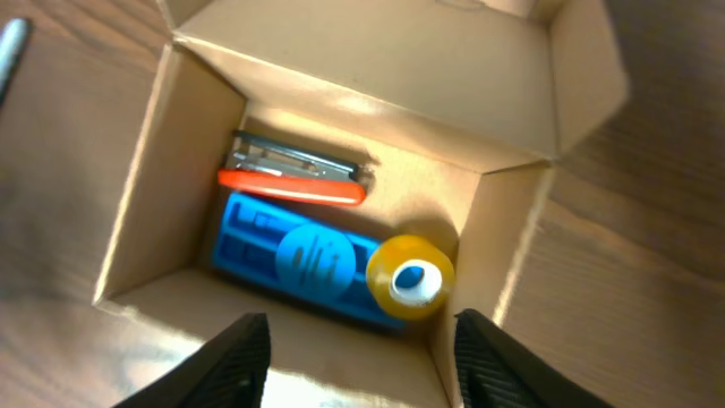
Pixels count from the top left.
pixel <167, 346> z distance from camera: 282 millimetres
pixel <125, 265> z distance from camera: 188 millimetres
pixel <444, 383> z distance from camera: 210 millimetres
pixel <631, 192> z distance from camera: 268 millimetres
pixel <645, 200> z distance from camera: 268 millimetres
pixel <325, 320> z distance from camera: 260 millimetres
